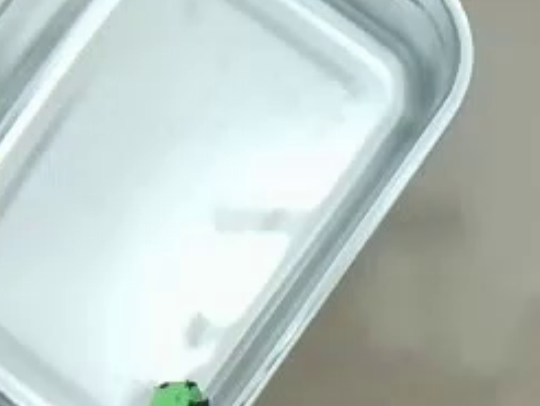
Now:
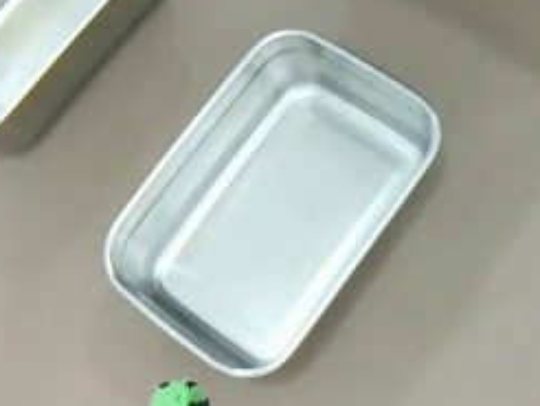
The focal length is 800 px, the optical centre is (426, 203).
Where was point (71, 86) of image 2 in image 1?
out of view
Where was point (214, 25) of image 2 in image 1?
out of view
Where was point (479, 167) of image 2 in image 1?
[510, 100]
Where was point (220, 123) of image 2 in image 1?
[17, 3]
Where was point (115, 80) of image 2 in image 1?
out of view
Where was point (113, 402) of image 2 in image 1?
out of view
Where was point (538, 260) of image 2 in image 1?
out of view
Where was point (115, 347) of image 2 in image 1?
out of view
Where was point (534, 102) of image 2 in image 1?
out of view
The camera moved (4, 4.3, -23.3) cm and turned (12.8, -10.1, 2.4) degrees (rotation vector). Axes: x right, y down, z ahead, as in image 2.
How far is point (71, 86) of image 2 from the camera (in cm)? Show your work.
Same point in image 1: out of view, so can't triangulate
Depth by eye: about 50.3 cm
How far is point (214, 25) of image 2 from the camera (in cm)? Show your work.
Same point in image 1: out of view, so can't triangulate
Depth by eye: about 52.5 cm
